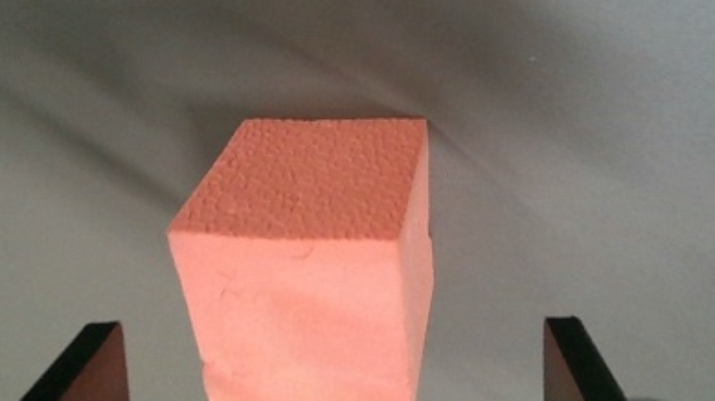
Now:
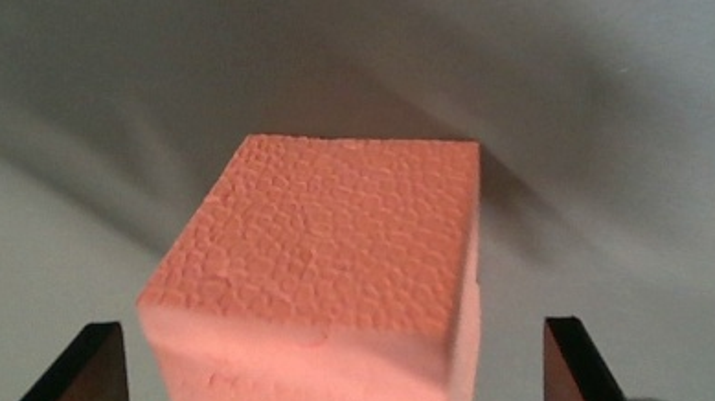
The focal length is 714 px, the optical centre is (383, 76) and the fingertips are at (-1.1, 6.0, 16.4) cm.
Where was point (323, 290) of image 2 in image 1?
[308, 218]
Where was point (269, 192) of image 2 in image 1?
[264, 157]
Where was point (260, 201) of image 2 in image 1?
[257, 164]
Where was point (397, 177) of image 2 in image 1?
[364, 145]
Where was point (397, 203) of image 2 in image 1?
[364, 161]
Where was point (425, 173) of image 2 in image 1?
[385, 141]
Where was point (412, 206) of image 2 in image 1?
[375, 163]
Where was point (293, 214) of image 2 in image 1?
[283, 171]
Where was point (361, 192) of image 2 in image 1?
[335, 155]
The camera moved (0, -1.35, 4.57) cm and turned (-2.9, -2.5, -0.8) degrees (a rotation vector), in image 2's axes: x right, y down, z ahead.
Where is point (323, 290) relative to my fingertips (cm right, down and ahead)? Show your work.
Same point in image 1: (308, 218)
Lens distortion: small
Without the rotation = (308, 218) rotated by (2.9, 2.5, 0.8) degrees = (338, 179)
Shift in y = 179 - 290 = -111 px
Pixels from centre = 179 - 76 = 103 px
Depth = (focal length · move down - pixels from centre · move ahead) / shift = (714 · (-1.35) - 103 · 4.57) / (-111) = (-963.9 - 470.71) / (-111) = -1434.61 / (-111) = 12.9 cm
Right of the camera = (x - centre x) · depth / focal length = (323 - 383) · 12.9 / 714 = -1.1 cm
Down from the camera = (y - centre y) · depth / focal length = (290 - 76) · 12.9 / 714 = 3.9 cm
From the fingertips = (right, down, depth) - fingertips = (-1.1, 3.9, 12.9) - (-1.1, 6.0, 16.4) = (0.0, -2.1, -3.5) cm
Between the fingers? no
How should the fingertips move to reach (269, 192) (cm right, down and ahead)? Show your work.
Same point in image 1: (264, 157)
Lens distortion: small
Without the rotation = (264, 157) rotated by (2.9, 2.5, 0.8) degrees = (295, 119)
Shift in y = 119 - 192 = -73 px
Pixels from centre = 119 - 76 = 43 px
Depth = (focal length · move down - pixels from centre · move ahead) / shift = (714 · (-1.35) - 43 · 4.57) / (-73) = (-963.9 - 196.51) / (-73) = -1160.41 / (-73) = 15.9 cm
Right of the camera = (x - centre x) · depth / focal length = (269 - 383) · 15.9 / 714 = -2.5 cm
Down from the camera = (y - centre y) · depth / focal length = (192 - 76) · 15.9 / 714 = 2.6 cm
From the fingertips = (right, down, depth) - fingertips = (-2.5, 2.6, 15.9) - (-1.1, 6.0, 16.4) = (-1.4, -3.4, -0.5) cm
Between the fingers? no
